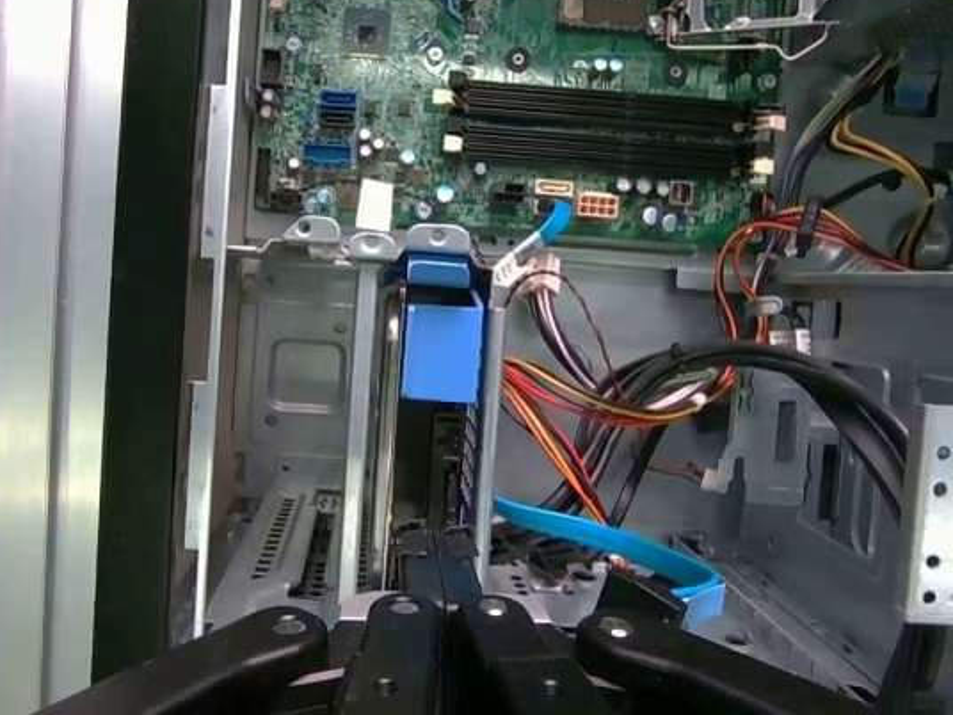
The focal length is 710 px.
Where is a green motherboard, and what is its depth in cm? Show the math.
Location: (393, 38)
Endpoints: (263, 24), (776, 56)
Span in pixels = sqrt((776 - 263)**2 + (56 - 24)**2) = 514 px
Physical span ~ 24.0 cm
Depth = focal length * physical span / span in pixels = 710 * 24.0 / 514 = 33.2 cm
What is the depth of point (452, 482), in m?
0.198
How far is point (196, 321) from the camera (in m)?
0.179
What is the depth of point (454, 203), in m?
0.329
